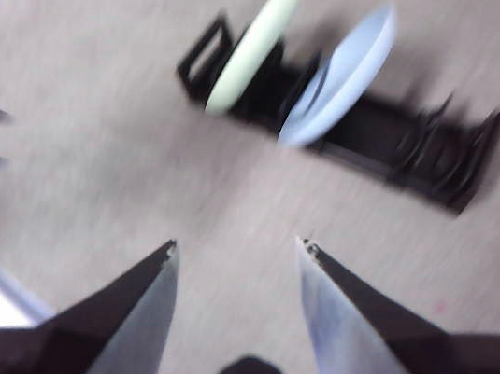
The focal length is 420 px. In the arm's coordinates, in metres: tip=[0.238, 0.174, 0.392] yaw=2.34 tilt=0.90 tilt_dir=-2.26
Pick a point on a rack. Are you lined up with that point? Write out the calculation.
Rack: at (405, 157)
Going straight down, the gripper lands at: (287, 364)
Offset right in the image ≈ 0.158 m
Offset up in the image ≈ 0.234 m
Image right, in the arm's axes = (cos(yaw), sin(yaw)) = (cos(2.34), sin(2.34)) = (-0.696, 0.718)
Image up, in the arm's axes = (-sin(yaw), cos(yaw)) = (-0.718, -0.696)
Move = offset right · image right + offset up · image up = 0.158 · (-0.696, 0.718) + 0.234 · (-0.718, -0.696) = (-0.278, -0.049) m
New position = tip + move = (0.238, 0.174) + (-0.278, -0.049) = (-0.040, 0.125) m
Length of the move = √((-0.278)² + (-0.049)²) = 0.282 m
Lined up (within 0.02 m)? 0.282 ≥ 0.02, so no
